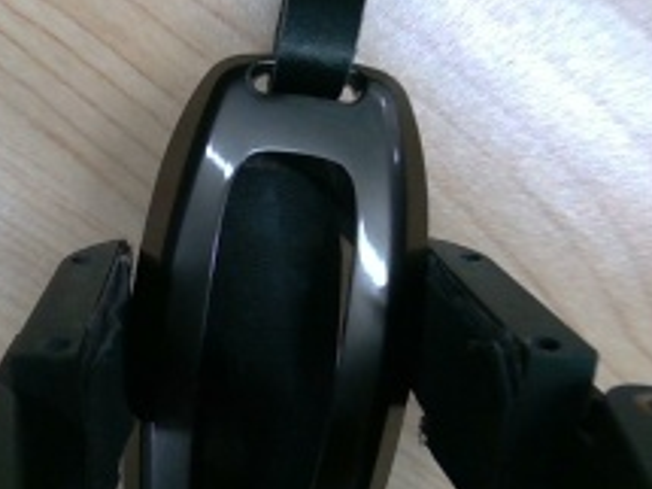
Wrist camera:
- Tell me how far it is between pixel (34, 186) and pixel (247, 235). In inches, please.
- 2.5 inches.
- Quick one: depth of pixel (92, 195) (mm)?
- 123 millimetres.
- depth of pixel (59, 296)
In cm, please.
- 7.7 centimetres.
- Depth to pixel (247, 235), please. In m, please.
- 0.080 metres.
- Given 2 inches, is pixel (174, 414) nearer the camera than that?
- No.
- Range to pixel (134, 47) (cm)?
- 11.8 centimetres.
